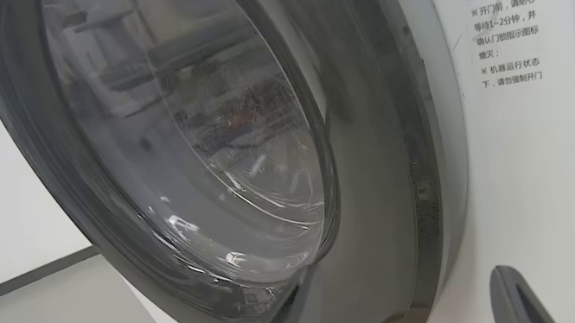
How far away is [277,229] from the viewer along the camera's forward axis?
421 millimetres

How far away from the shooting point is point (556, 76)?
0.571 feet

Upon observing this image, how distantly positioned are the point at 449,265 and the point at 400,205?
2.14 inches

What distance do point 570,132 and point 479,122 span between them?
0.045 metres

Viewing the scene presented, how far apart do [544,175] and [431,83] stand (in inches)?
3.01

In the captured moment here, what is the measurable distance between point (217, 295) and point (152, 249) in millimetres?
91

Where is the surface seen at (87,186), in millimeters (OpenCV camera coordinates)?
(-200, 28, 492)

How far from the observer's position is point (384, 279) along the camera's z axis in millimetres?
253

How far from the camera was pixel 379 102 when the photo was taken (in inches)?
7.85

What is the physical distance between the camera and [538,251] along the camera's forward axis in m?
0.215

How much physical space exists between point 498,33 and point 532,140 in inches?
2.15

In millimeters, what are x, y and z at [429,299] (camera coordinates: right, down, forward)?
(83, 83, 237)

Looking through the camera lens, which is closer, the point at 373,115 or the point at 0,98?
the point at 373,115

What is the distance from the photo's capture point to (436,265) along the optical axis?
8.77 inches

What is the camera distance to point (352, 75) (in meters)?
0.201

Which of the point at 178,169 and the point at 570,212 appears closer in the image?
the point at 570,212

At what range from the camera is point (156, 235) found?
0.479m

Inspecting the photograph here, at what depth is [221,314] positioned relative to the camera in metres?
0.431

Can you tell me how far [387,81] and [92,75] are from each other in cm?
32.5

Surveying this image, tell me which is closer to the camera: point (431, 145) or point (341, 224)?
point (431, 145)

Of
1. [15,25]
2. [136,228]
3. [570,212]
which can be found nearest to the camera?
[570,212]

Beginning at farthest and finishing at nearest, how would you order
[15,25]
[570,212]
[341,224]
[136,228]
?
[136,228]
[15,25]
[341,224]
[570,212]

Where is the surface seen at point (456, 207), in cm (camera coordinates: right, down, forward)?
(9.0, 2.5, 21.7)
